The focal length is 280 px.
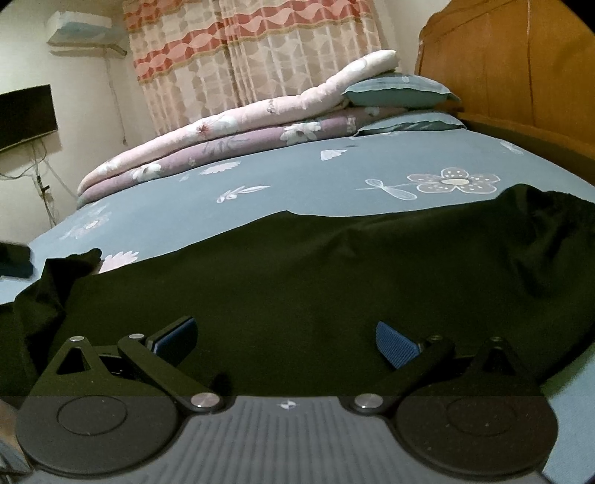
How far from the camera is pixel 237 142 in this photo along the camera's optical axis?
1.056 meters

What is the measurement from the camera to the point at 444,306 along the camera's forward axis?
0.160m

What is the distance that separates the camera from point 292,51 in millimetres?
1941

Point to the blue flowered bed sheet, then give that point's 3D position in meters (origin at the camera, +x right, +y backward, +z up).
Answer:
(283, 179), at (-0.014, -0.557, 0.158)

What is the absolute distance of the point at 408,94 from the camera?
830 mm

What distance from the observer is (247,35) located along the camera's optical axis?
6.187ft

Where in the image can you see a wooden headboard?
[521, 75]

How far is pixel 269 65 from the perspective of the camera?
2033 millimetres

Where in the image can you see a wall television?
(26,115)

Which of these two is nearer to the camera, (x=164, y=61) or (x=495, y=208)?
(x=495, y=208)

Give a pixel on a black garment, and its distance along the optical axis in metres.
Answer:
(316, 268), 0.230 metres

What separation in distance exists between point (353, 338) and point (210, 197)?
49.0cm

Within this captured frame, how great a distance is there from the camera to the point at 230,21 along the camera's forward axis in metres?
1.798

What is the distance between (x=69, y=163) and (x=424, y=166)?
246.4 centimetres

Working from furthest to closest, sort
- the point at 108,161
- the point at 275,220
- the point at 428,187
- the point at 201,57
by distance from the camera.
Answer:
the point at 201,57, the point at 108,161, the point at 428,187, the point at 275,220

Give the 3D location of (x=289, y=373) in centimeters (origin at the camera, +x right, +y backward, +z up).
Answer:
(0.0, -15.3, -6.9)

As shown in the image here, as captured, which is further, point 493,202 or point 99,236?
point 99,236

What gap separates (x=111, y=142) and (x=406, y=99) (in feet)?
8.499

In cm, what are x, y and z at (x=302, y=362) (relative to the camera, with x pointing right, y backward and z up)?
(0.8, -15.8, -6.4)

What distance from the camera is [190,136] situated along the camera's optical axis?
1.103m

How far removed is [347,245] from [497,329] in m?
0.145
